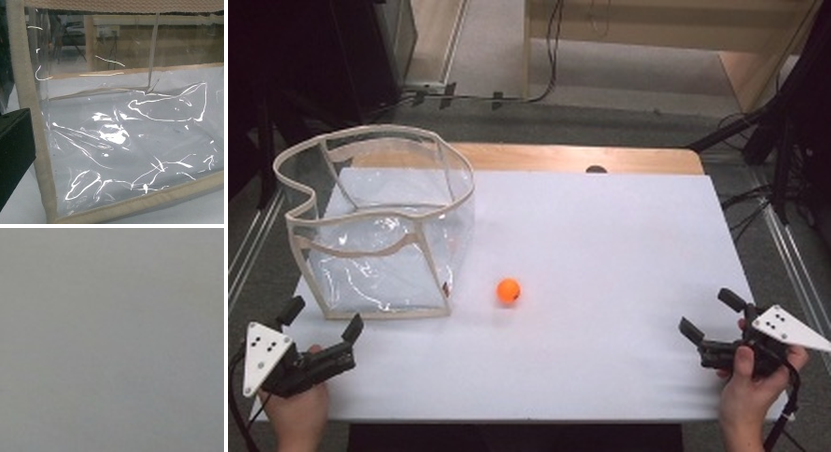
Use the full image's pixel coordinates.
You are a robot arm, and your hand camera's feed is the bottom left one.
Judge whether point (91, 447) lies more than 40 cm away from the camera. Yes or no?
No.
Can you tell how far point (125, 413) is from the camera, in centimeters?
Around 19.0 cm.
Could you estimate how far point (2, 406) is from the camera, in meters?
Around 0.187 m.
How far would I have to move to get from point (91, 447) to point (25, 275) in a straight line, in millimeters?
Around 169 mm.
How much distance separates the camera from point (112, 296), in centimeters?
Around 27.5 cm.
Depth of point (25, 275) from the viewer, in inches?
Around 11.7 in.
